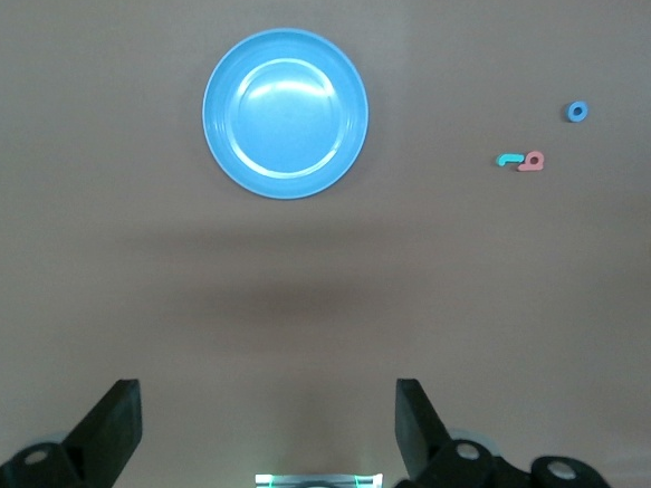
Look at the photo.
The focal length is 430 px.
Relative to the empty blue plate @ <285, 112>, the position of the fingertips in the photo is lower.
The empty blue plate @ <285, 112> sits 0.53 meters from the camera.
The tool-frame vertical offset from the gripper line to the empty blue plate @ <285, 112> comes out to 0.17 meters up.
